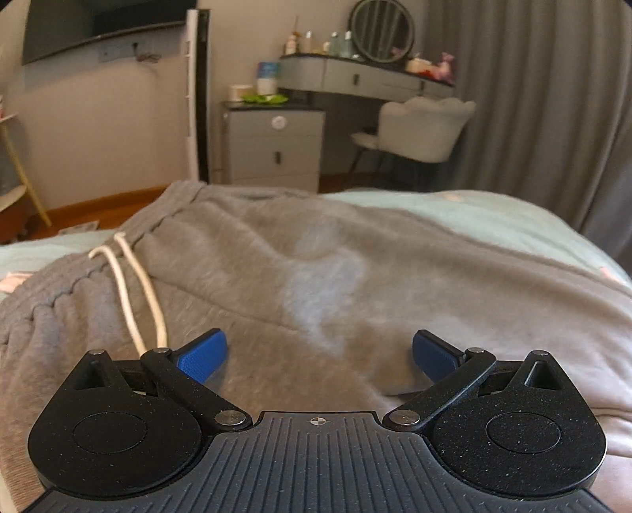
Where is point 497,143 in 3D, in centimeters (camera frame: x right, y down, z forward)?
(91.7, -61.0, 120.6)

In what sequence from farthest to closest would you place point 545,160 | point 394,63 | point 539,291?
1. point 394,63
2. point 545,160
3. point 539,291

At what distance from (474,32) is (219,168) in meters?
1.56

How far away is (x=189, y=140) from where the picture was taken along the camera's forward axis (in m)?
1.21

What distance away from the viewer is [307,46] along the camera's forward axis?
1228 millimetres

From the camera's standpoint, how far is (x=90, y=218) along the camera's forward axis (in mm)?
1380

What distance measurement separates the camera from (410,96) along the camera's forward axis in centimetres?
126.9

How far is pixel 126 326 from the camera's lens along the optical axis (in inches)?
6.46

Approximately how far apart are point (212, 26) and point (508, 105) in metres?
1.49

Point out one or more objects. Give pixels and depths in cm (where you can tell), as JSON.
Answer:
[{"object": "white chair", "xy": [418, 130], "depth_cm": 115.7}, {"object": "pale green bedsheet", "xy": [493, 220]}, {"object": "white drawstring", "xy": [123, 291], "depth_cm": 17.9}, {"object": "ribbed waistband", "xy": [51, 299]}]

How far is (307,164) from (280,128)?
0.21 meters

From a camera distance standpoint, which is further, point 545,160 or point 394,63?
point 394,63

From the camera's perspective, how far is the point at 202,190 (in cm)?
34.4

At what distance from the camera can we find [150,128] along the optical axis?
1260mm

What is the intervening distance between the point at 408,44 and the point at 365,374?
195.9 centimetres

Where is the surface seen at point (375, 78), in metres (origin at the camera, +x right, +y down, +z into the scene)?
(0.276, -0.854, 1.164)

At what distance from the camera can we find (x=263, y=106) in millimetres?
1110

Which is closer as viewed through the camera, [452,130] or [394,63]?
[452,130]
